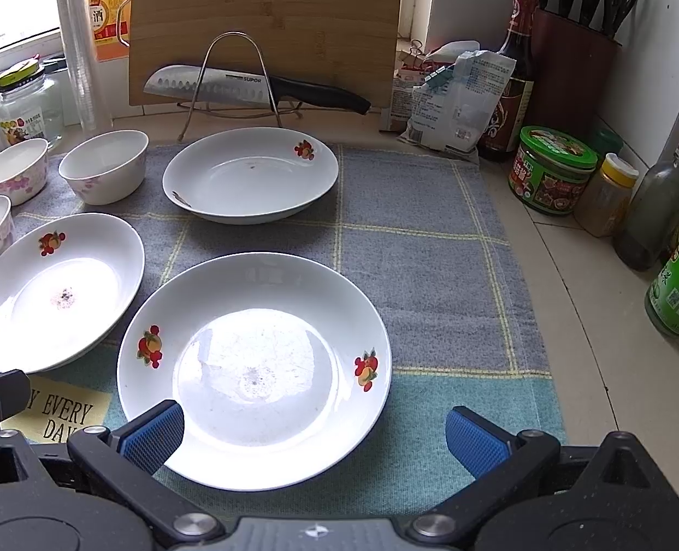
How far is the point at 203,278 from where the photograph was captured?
0.291 m

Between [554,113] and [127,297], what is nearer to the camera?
[127,297]

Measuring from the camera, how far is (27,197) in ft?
1.259

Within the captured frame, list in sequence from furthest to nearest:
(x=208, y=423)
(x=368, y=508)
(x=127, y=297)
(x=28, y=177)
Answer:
(x=28, y=177), (x=127, y=297), (x=208, y=423), (x=368, y=508)

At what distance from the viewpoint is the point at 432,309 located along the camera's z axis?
12.70 inches

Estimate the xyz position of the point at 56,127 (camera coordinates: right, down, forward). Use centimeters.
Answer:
(-43.0, -24.4, 49.2)

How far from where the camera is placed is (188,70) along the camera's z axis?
1.439 ft

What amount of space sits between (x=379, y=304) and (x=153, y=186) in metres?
0.282

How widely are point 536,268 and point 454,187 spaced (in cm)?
13.7

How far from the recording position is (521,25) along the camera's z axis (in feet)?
1.288

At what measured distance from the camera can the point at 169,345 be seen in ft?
0.875

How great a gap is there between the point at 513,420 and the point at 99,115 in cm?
62.3

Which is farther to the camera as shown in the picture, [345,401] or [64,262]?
[64,262]

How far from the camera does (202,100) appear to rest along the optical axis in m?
0.469

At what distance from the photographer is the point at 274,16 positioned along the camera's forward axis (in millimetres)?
425

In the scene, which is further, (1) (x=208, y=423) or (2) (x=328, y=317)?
(2) (x=328, y=317)

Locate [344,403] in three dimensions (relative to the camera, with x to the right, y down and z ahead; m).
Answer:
(0.004, 0.080, 0.248)

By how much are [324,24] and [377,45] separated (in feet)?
0.227

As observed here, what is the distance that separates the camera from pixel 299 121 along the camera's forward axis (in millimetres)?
544

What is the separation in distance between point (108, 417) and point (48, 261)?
0.608 ft

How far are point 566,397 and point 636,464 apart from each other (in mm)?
246

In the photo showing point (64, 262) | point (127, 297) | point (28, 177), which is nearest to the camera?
point (127, 297)

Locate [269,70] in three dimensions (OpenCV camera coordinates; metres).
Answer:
(-0.082, -0.256, 0.456)
